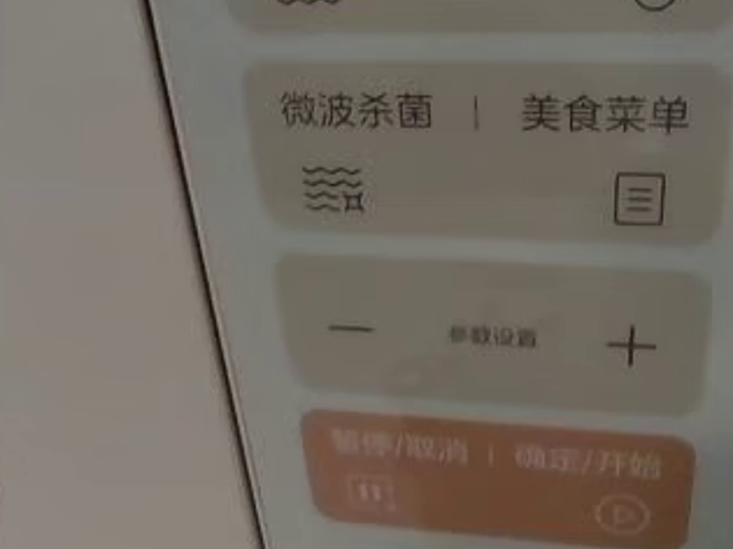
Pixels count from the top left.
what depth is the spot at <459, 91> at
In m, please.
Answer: 0.109 meters
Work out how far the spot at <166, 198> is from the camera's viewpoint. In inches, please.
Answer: 5.0 inches
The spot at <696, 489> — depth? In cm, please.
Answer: 12.7 centimeters
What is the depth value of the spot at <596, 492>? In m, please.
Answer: 0.132 meters
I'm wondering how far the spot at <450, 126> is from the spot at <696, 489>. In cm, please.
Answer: 6.4 centimeters
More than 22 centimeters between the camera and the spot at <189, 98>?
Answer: no
